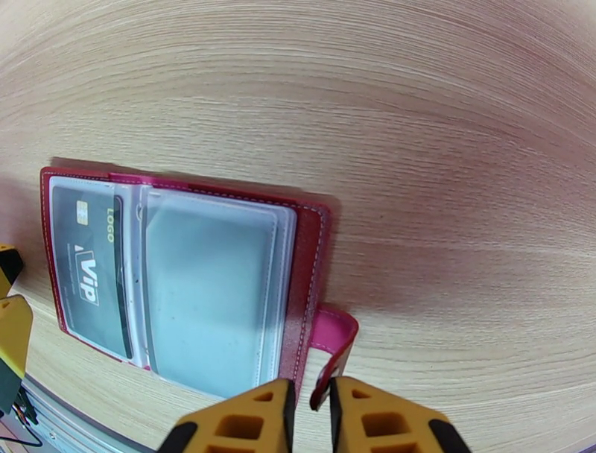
How far from the tips of my gripper is the grey VIP credit card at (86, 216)? Reply in plain English. Estimated at 125 millimeters.
how far forward must the claw go to be level with the card holder at (187, 280)
Reply in plain English. Around 40 millimeters forward.
camera view, up or down, to get the fingers pointed at the card holder at (187, 280)
Reply in plain English. Looks like up.
From the jaws, how far left or right is the card holder at (187, 280)? Reply in plain English. Just about 51 millimeters to the left.
